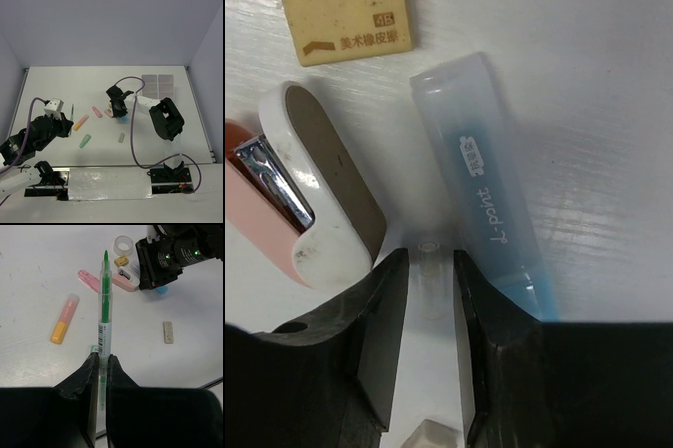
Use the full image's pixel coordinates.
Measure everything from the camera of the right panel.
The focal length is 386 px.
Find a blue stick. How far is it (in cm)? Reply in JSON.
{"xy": [484, 189], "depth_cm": 12.0}
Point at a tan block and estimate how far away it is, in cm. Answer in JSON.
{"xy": [345, 17], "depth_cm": 10.2}
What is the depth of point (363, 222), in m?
0.123
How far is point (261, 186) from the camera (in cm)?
11.6
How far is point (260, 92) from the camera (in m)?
0.122
